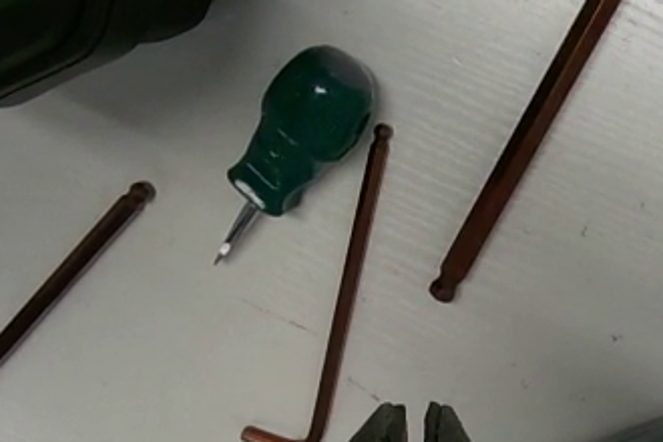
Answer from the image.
**With columns numbered from the right edge, is the column shift that would bring the hex key at (133, 201) to the centre positive or negative?**
Negative

**When the gripper slides sideways to push the hex key at (133, 201), which side of the gripper leads, right or left, from the camera's view?**
Left

